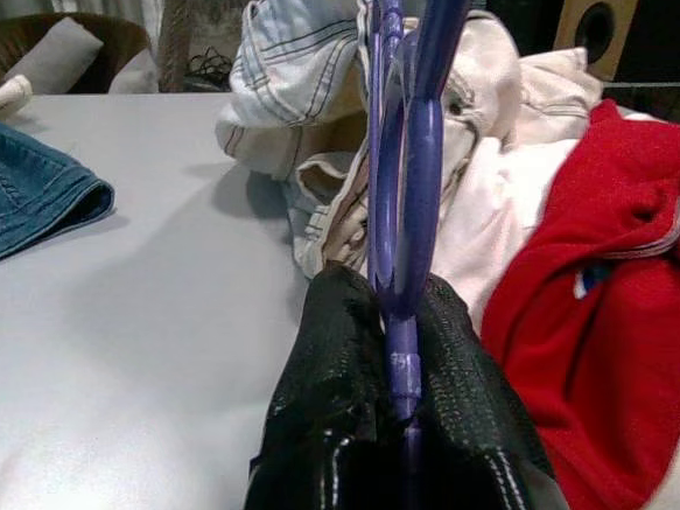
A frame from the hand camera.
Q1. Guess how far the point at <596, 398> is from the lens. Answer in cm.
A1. approximately 16.4 cm

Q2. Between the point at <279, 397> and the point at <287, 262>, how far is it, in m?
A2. approximately 0.241 m

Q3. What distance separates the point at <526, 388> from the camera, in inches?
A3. approximately 6.9 in

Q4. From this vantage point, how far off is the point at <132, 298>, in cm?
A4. approximately 26.8 cm

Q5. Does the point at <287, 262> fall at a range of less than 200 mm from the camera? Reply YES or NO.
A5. NO

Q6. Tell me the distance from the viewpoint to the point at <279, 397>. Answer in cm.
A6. approximately 6.4 cm

